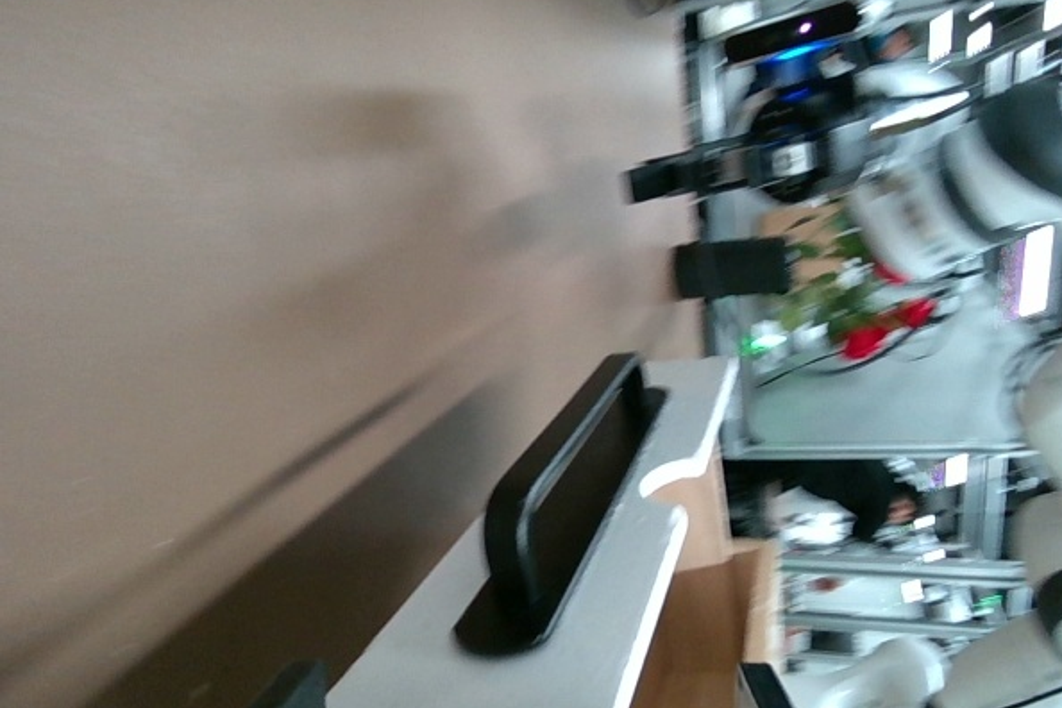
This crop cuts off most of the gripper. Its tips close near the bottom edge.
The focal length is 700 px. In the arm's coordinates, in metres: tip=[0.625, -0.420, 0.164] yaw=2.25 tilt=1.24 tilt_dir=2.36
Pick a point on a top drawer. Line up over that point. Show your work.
Top drawer: pixel (539, 692)
Spot straight below the gripper: (40, 618)
Error right in the image ~ 0.024 m
Error up in the image ~ -0.014 m
Image right, in the arm's axes = (cos(yaw), sin(yaw)) = (cos(2.25), sin(2.25)) = (-0.628, 0.778)
Image up, in the arm's axes = (-sin(yaw), cos(yaw)) = (-0.778, -0.628)
Move = error right * image right + error up * image up = 0.024 * (-0.628, 0.778) + (-0.014) * (-0.778, -0.628) = (-0.004, 0.027) m
New position = tip + move = (0.625, -0.420) + (-0.004, 0.027) = (0.621, -0.393) m
Distance to move = sqrt((-0.004)**2 + 0.027**2) = 0.027 m
Lined up to begin with (within 0.02 m)? 0.027 >= 0.02, so no
